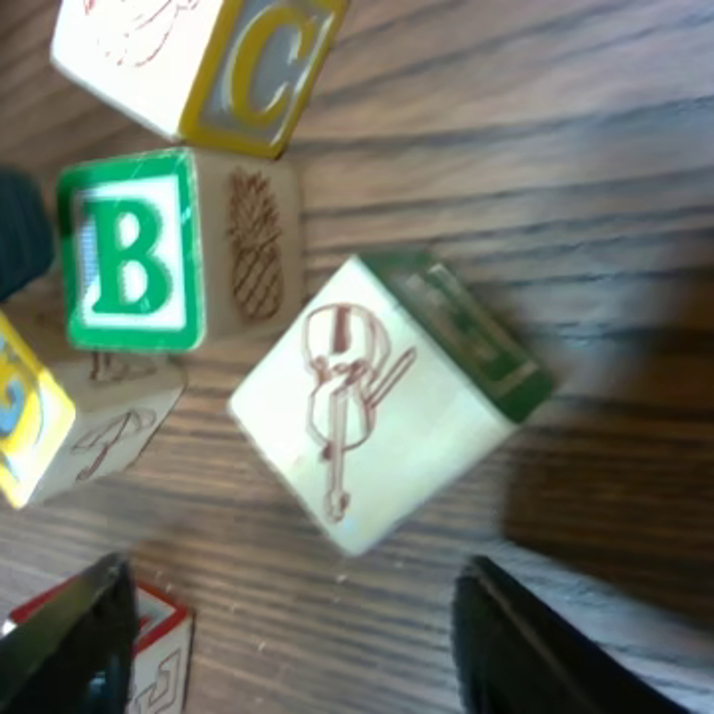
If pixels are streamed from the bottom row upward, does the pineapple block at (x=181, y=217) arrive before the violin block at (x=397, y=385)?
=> No.
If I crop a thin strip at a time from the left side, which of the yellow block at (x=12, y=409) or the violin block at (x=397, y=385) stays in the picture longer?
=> The violin block.
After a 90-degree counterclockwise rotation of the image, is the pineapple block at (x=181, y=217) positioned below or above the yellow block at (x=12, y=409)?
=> Above.
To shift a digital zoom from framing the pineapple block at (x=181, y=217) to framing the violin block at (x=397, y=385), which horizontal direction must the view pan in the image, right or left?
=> Right.
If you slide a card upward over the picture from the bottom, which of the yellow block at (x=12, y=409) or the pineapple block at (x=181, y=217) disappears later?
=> The pineapple block.
